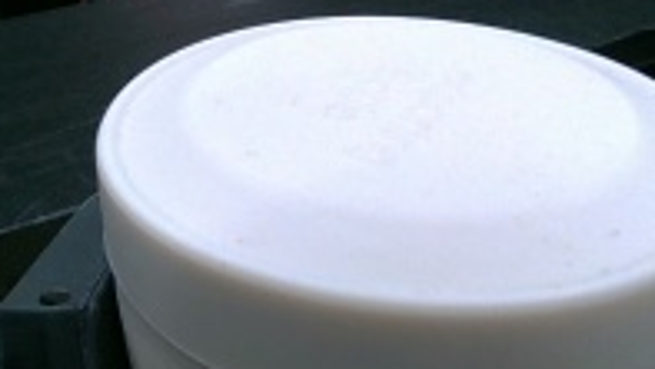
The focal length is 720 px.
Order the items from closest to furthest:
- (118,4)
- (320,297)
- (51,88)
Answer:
1. (320,297)
2. (51,88)
3. (118,4)

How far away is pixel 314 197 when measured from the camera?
62 millimetres

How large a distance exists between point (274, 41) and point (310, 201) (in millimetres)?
33

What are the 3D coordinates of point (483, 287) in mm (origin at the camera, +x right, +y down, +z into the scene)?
(12, 8, 54)

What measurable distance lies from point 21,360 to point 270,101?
3.7 centimetres

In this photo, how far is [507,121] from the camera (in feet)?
0.242

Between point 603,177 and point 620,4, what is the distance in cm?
25.4

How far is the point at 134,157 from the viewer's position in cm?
6.6

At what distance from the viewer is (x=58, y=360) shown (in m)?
0.071

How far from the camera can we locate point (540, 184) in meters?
0.065

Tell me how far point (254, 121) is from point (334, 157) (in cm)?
1.0

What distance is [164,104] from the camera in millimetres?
75

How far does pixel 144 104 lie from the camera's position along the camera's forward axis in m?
0.075

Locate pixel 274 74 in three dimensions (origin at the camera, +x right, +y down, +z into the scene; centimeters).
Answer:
(-0.6, -1.2, 8.0)

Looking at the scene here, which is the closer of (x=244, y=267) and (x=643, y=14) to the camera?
(x=244, y=267)

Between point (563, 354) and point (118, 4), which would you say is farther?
point (118, 4)

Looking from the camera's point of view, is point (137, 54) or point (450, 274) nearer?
point (450, 274)

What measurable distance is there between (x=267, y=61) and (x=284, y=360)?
0.128ft

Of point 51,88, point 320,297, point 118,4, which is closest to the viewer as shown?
point 320,297

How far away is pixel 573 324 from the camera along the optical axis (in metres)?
0.054

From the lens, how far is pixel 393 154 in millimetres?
68

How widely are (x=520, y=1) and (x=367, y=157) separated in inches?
10.31

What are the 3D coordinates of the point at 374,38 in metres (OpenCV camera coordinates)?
(0.006, -0.018, 0.090)
